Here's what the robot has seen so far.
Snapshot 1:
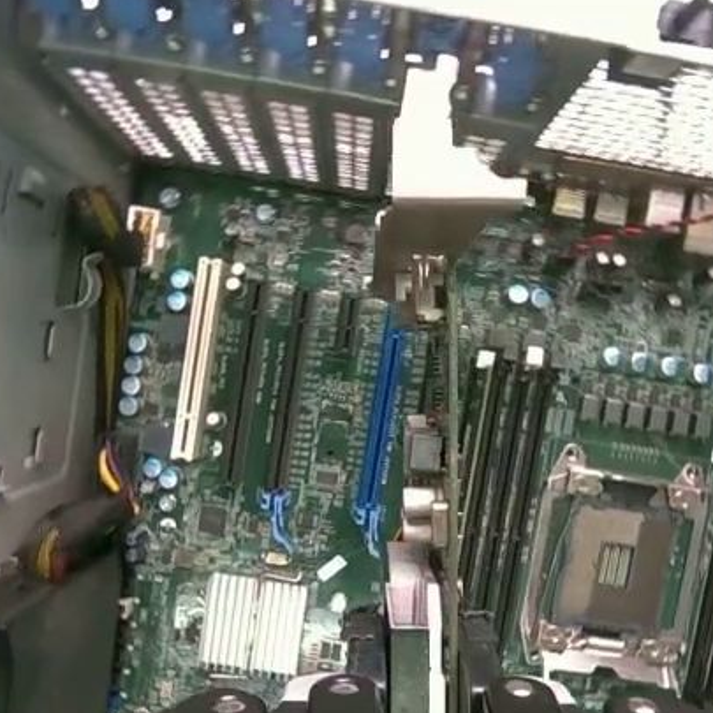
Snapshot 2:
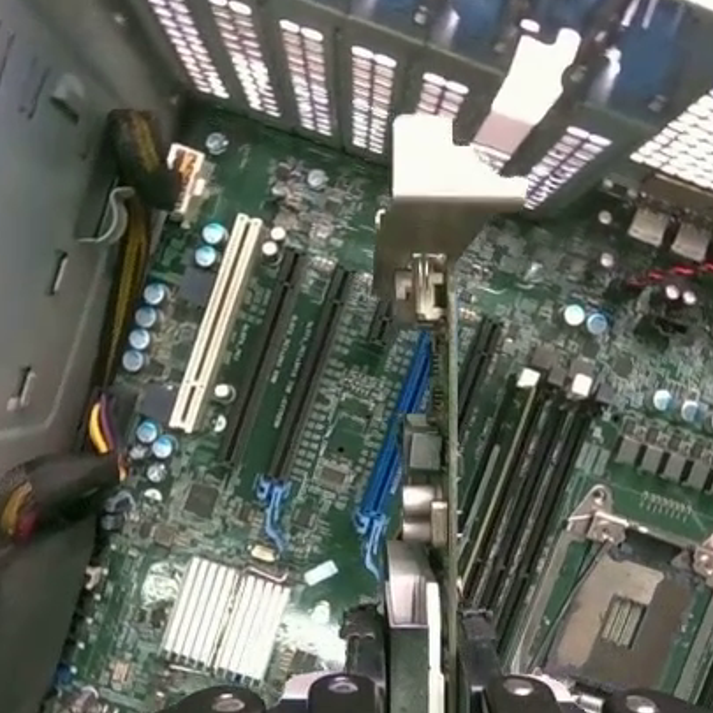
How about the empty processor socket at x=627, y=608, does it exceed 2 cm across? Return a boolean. True
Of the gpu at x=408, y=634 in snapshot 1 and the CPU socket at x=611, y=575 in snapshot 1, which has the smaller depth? gpu
